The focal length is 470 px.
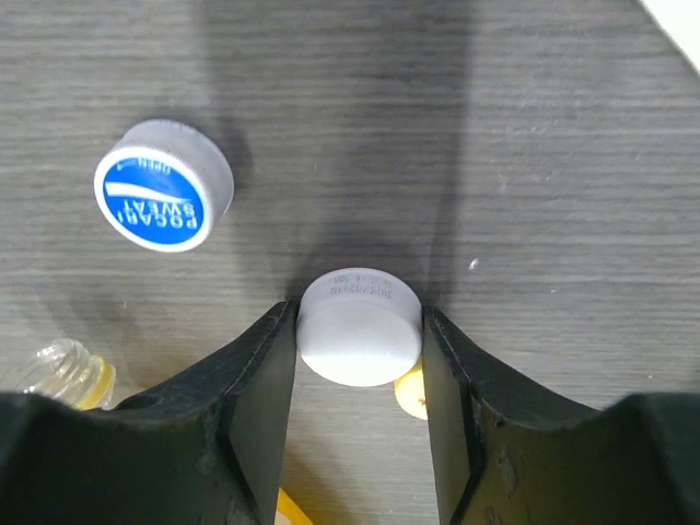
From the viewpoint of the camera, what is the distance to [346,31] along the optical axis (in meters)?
0.101

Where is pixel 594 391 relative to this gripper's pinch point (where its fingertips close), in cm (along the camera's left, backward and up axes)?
(-8.5, -1.6, -2.9)

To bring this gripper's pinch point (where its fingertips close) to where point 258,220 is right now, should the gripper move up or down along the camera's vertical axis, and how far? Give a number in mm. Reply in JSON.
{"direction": "up", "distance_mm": 29}

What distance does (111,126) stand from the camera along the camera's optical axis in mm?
120

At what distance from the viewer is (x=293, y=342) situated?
14.1cm

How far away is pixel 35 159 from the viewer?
0.127 m

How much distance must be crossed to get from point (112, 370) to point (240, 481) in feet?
0.295

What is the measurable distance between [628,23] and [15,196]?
0.524 feet

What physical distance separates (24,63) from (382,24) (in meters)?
0.084

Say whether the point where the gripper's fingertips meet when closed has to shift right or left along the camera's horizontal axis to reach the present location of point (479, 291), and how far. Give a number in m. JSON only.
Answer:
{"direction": "right", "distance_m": 0.037}

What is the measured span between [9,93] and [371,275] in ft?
0.335

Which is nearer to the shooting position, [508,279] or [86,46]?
[86,46]

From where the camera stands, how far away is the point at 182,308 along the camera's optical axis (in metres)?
0.157

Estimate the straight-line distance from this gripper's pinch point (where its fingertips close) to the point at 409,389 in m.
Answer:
0.031

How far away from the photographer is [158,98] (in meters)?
0.114

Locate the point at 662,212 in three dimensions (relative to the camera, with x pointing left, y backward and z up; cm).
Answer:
(-8.2, -12.0, 1.3)

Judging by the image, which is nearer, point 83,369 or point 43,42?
point 43,42

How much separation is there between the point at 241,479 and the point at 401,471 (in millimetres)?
140

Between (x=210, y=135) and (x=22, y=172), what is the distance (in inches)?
2.19

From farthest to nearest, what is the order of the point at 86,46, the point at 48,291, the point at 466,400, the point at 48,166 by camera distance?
the point at 48,291
the point at 48,166
the point at 86,46
the point at 466,400

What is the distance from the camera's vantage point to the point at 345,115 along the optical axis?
11.2 centimetres

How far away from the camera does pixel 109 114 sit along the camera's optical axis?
0.118 meters

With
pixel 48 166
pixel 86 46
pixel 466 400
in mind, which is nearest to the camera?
pixel 466 400

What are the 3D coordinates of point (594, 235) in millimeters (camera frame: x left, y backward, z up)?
(-67, -126, 7)

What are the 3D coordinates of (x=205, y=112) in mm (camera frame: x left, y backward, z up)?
(35, -115, 36)

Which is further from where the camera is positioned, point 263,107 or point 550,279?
point 550,279

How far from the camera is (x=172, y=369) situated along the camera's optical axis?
17.7 centimetres
